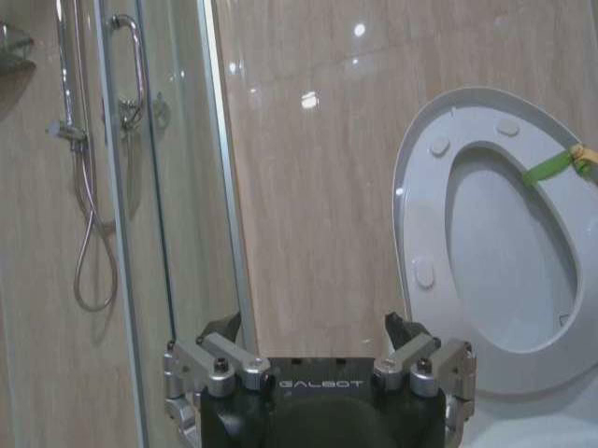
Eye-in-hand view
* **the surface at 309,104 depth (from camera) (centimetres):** 93
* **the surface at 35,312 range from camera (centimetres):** 104
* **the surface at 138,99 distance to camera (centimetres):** 56
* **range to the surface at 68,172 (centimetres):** 104
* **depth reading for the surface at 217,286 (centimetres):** 77
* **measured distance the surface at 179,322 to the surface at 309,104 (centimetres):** 61
